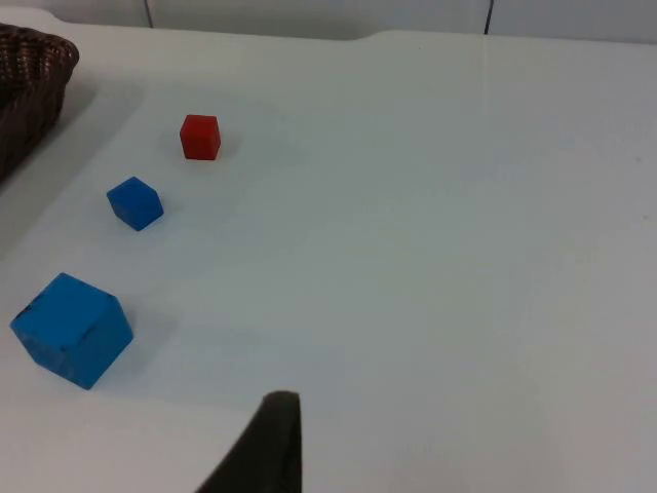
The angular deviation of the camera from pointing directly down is 42 degrees.
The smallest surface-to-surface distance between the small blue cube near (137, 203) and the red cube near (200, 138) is 7 cm.
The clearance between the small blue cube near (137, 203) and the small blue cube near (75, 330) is 9 cm.
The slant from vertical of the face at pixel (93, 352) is 1 degree.
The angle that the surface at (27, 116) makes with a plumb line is 20 degrees.
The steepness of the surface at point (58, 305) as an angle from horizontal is 1 degree.
